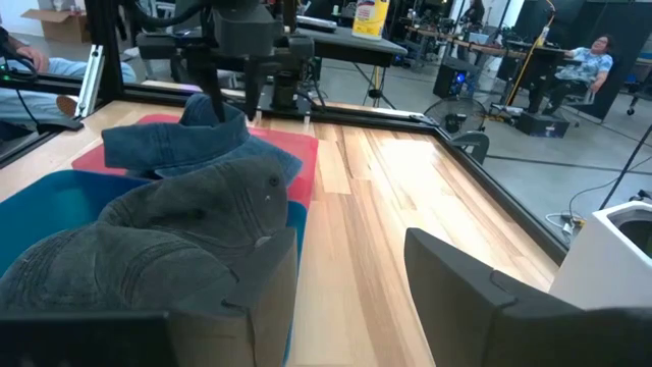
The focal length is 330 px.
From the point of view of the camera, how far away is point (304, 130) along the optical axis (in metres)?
0.710

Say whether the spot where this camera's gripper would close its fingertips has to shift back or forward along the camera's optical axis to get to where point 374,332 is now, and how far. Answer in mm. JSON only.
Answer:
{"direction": "forward", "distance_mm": 209}

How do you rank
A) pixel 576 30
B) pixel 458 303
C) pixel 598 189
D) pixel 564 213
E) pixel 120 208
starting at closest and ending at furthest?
pixel 458 303
pixel 120 208
pixel 564 213
pixel 598 189
pixel 576 30

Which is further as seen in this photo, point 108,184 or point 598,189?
point 598,189

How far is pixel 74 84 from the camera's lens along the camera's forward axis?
0.720 meters

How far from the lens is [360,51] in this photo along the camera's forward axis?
106.3 centimetres

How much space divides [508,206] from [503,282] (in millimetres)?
536

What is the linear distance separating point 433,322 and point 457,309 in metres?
0.014

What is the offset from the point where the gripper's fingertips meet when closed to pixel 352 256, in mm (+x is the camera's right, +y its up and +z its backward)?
(25, -68, -290)

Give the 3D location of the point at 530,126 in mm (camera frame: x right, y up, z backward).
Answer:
(2529, 712, -4006)

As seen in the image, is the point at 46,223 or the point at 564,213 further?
the point at 564,213

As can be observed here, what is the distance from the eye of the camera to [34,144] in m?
0.513

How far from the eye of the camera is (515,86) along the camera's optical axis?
4.114 meters

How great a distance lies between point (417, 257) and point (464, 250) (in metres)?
0.384

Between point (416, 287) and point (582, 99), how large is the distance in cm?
523.8

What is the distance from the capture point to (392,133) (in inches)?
30.85

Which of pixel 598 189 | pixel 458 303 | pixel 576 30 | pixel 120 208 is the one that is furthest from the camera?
pixel 576 30

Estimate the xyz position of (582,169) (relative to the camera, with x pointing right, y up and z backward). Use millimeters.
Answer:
(2676, 159, -3377)

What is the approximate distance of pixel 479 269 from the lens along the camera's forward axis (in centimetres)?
7.5

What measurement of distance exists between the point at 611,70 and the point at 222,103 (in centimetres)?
511.7

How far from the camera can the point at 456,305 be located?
2.89 inches

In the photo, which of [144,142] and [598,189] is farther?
[598,189]

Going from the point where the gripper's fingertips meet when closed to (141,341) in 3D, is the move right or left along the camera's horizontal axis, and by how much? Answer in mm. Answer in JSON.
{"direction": "left", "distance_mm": 30}

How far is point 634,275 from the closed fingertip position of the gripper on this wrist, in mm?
234

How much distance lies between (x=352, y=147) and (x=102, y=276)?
1.772ft

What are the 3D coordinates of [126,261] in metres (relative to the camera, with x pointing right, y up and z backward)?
(-0.114, -0.044, -0.190)

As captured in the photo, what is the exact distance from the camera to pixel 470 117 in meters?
3.009
